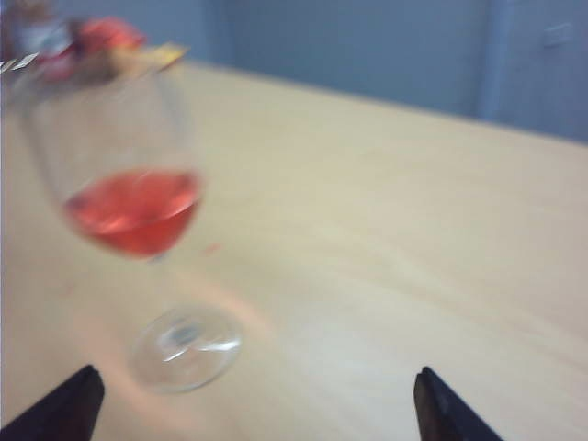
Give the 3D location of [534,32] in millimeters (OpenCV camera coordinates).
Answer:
(851, -676, 1516)

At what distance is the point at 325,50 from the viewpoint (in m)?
2.080

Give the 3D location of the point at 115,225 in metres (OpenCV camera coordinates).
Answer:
(-0.092, 0.003, 0.210)

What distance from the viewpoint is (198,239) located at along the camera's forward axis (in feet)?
1.380

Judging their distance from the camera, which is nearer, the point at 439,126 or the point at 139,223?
the point at 139,223

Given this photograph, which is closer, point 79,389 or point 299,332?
point 79,389

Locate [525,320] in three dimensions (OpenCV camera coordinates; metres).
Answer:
(0.170, 0.076, 0.316)

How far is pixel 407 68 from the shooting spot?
1881mm

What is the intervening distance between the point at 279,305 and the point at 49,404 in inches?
10.24

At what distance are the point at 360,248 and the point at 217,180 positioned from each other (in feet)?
0.718

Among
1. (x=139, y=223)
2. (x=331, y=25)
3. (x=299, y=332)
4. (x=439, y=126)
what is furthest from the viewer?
(x=331, y=25)

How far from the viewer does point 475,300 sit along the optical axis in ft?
1.097

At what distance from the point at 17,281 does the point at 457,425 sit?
0.410 metres

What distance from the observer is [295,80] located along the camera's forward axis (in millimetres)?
2289

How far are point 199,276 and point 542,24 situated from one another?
1.646 meters

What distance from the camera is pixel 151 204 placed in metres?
0.216

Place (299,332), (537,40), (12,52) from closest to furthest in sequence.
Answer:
(299,332) → (12,52) → (537,40)

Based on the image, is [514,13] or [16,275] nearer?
[16,275]

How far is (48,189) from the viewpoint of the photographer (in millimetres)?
522

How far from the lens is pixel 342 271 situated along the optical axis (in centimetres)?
37.0

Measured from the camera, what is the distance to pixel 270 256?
391 mm

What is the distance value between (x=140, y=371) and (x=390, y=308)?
7.47 inches

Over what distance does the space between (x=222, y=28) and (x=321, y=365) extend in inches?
97.12
